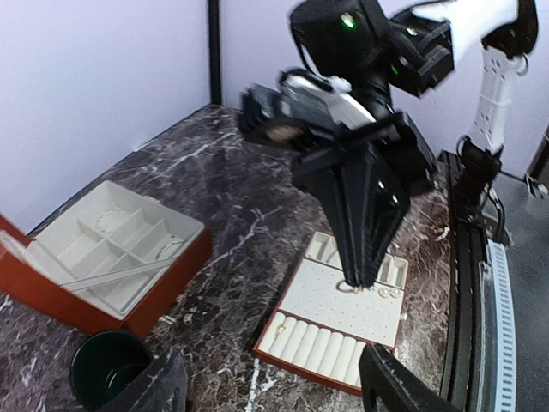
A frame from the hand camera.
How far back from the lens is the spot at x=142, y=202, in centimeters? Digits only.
43.3
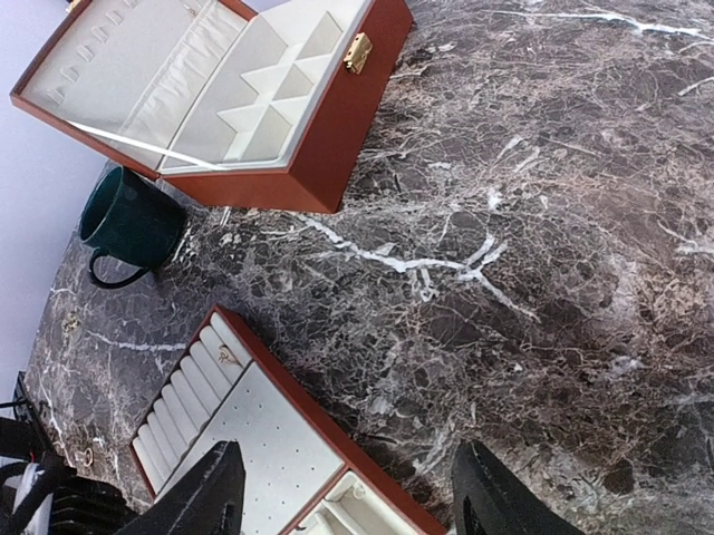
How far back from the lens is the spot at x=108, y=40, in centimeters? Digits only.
28.2
